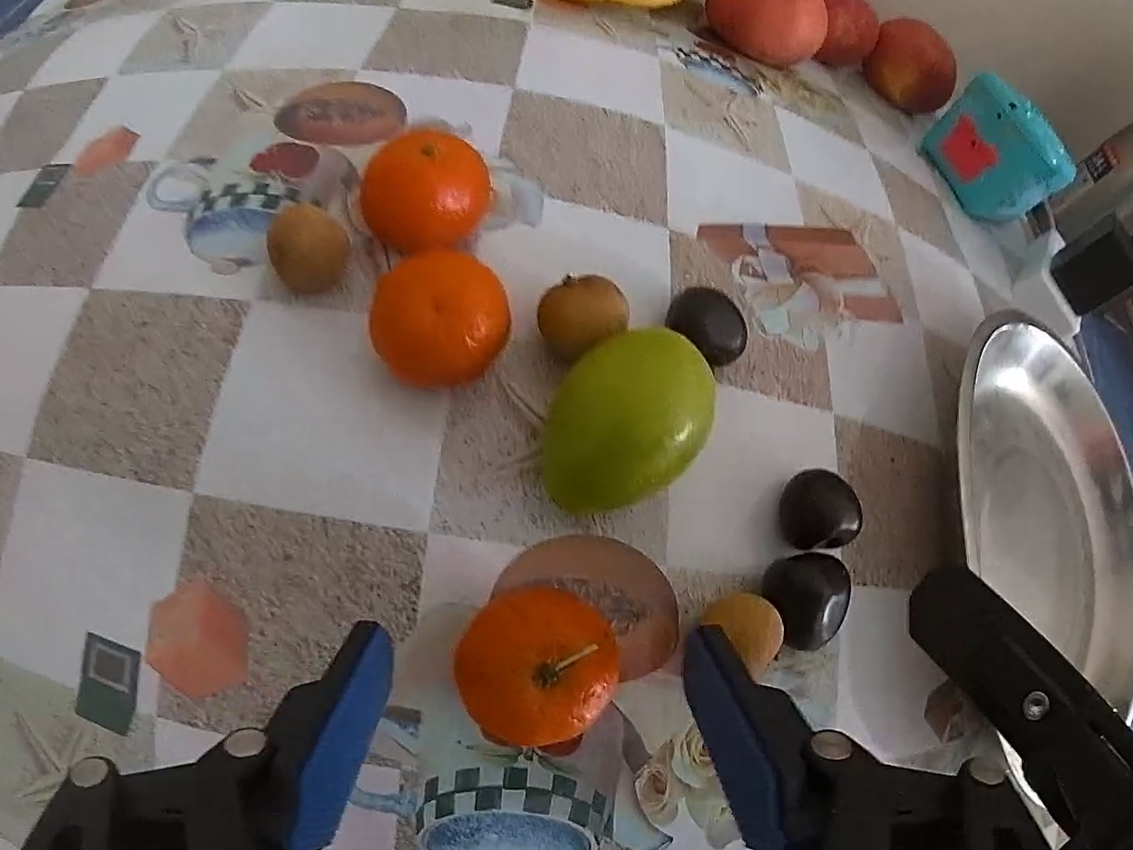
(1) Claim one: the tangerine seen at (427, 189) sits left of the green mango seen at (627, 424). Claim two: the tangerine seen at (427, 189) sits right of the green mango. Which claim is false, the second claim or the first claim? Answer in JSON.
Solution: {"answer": "the second claim"}
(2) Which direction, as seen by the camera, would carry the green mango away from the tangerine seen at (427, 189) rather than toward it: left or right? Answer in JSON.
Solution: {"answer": "right"}
